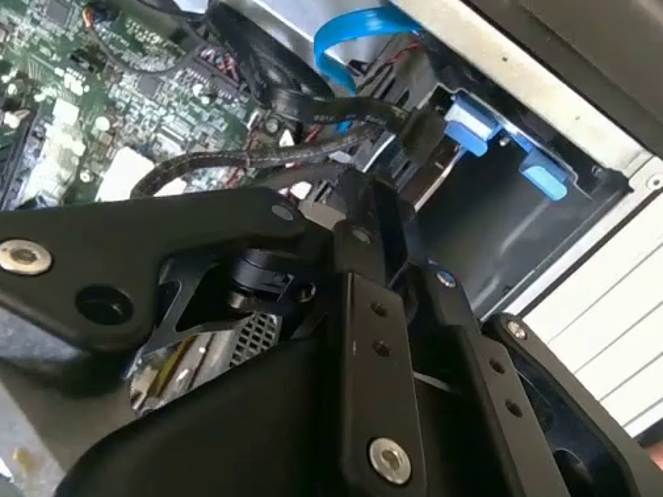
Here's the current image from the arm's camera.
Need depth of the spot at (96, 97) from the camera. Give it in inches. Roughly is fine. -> Roughly 12in.
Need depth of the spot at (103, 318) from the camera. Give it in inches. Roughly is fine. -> Roughly 3in.
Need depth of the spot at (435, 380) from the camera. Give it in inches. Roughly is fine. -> Roughly 4in.
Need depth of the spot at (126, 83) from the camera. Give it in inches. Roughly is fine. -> Roughly 12in.
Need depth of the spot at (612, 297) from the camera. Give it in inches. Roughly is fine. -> Roughly 15in.
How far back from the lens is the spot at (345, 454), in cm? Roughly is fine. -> Roughly 6cm.
